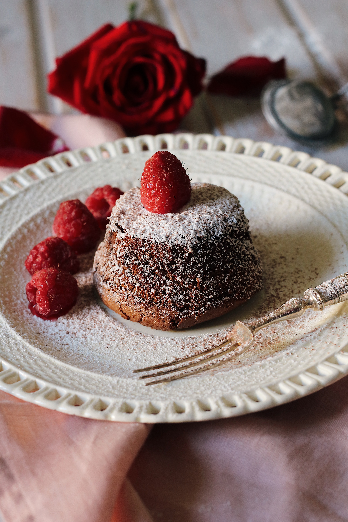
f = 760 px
Comparing the fork tine located at x=183, y=358 and the red rose located at x=131, y=76, the smaller distance from the camera belongs to the fork tine.
The 3D distance between the dark red rose petal located at x=246, y=76 and the fresh raspberry located at x=164, y=183 comes to 19.0 centimetres.
The estimated distance from the fork tine located at x=183, y=358 to the red rose located at x=131, y=76 is 18.8 centimetres.
The estimated distance from pixel x=38, y=307 to pixel x=33, y=79 is 22.5 centimetres.
The image puts the fresh raspberry located at x=164, y=183 at a depth of 28.1 centimetres.
The extra depth of pixel x=38, y=307 over pixel x=276, y=429 is 4.2 centimetres.
The distance from the camera to the dark red rose petal located at x=246, y=76 is 44.8 centimetres.
